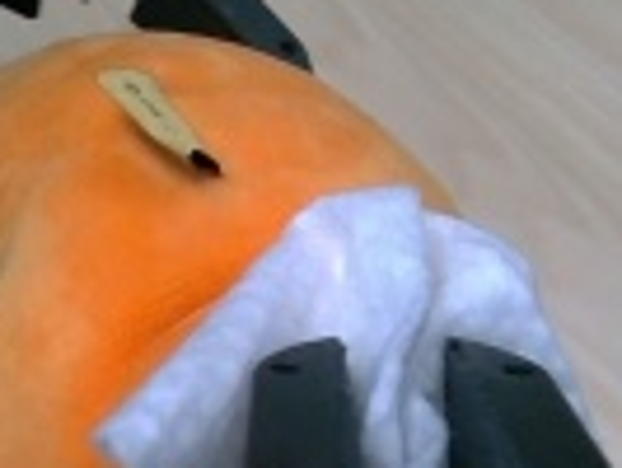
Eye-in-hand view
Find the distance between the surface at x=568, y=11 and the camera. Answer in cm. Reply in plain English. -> Seen from the camera, the surface at x=568, y=11 lies at a depth of 37.1 centimetres.
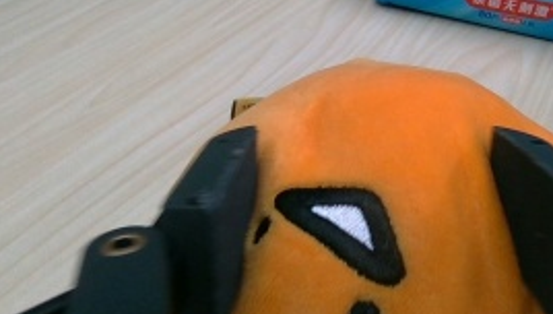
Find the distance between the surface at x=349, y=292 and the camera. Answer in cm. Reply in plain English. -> Seen from the camera, the surface at x=349, y=292 lies at a depth of 7.9 centimetres.
